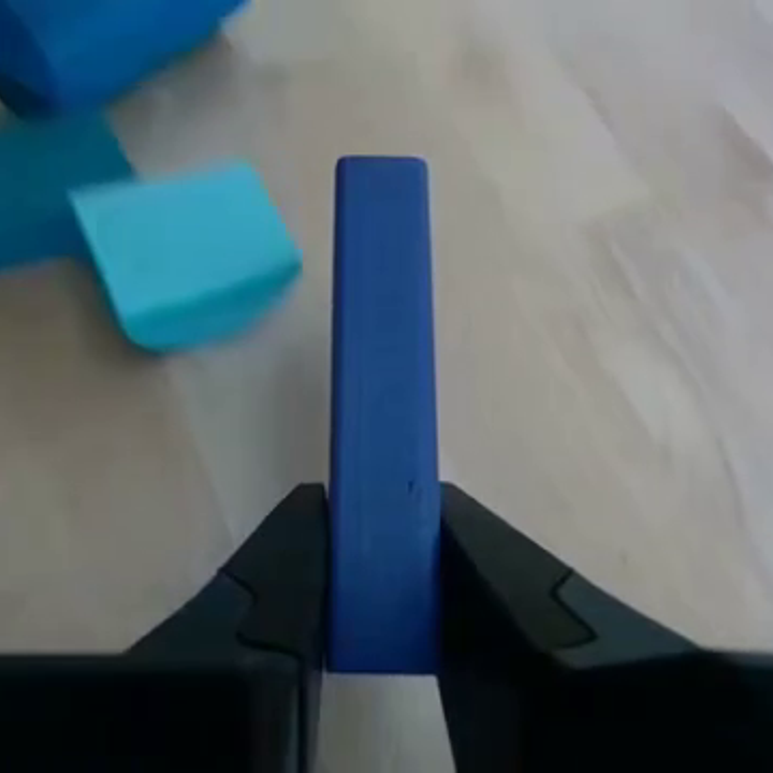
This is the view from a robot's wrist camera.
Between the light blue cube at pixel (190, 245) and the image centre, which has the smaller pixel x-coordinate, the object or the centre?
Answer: the object
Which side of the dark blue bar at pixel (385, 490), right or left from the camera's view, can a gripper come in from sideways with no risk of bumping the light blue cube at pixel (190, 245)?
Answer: right
